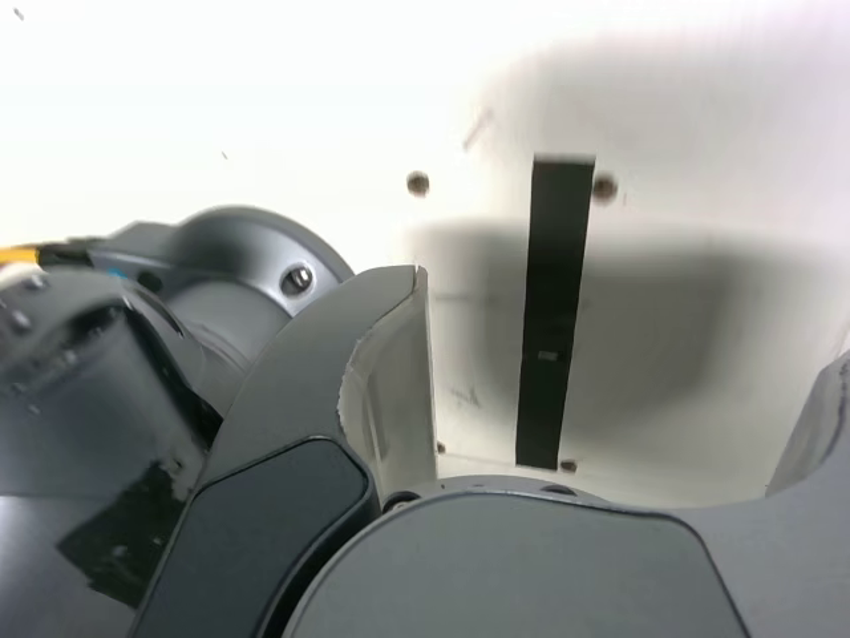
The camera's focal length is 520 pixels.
What's the minimum gripper opening that fits around the strip, in inches?
Answer: 0.8 inches
